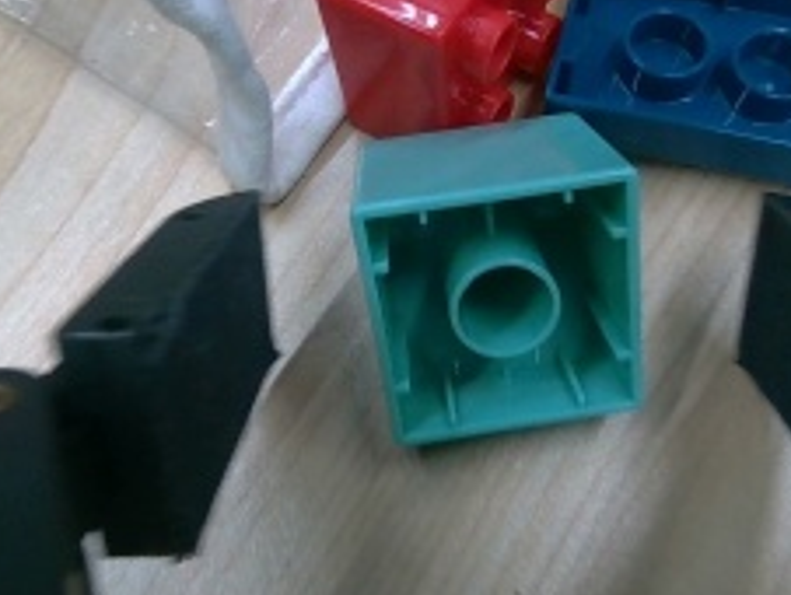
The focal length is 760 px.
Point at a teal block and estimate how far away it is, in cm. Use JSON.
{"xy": [537, 281], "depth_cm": 9.3}
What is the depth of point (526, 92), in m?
0.123
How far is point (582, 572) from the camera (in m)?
0.097
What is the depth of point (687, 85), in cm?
11.2
